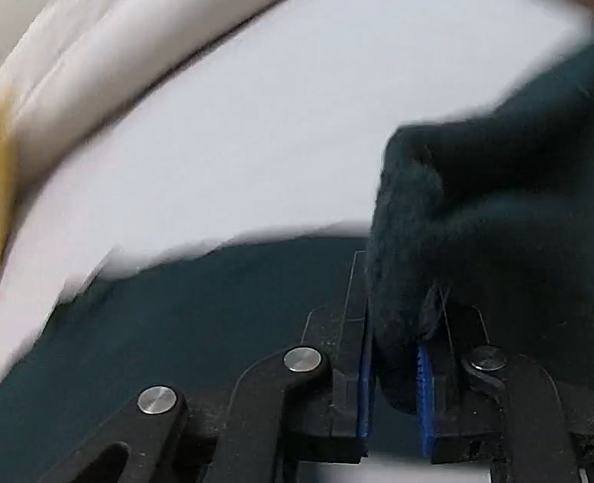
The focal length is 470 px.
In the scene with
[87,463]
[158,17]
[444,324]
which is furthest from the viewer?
[158,17]

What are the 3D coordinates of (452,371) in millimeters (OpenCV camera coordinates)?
(28, 25, 84)

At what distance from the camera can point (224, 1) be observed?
590 millimetres

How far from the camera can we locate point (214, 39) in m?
0.646

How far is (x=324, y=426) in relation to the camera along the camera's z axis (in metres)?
0.077

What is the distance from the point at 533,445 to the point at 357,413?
30 millimetres

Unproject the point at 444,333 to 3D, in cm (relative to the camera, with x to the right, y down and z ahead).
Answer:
(3.0, 2.0, 9.5)

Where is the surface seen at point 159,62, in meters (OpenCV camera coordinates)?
(-0.211, -0.251, 0.643)

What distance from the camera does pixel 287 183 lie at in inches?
15.28

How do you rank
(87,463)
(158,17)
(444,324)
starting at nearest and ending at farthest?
1. (87,463)
2. (444,324)
3. (158,17)

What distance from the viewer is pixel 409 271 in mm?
90

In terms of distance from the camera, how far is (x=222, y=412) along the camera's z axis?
8.1 cm

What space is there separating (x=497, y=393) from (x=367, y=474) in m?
0.153

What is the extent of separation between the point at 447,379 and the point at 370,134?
30.1 centimetres

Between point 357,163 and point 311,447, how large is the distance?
29.4cm

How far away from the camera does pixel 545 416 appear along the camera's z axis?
0.065 meters

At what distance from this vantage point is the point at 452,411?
76mm

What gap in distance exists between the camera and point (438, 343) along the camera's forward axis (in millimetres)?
93

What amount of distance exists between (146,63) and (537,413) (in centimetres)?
69.5

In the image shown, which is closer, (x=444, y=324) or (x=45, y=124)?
(x=444, y=324)

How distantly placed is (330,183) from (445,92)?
0.115 metres

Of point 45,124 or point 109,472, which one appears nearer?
point 109,472
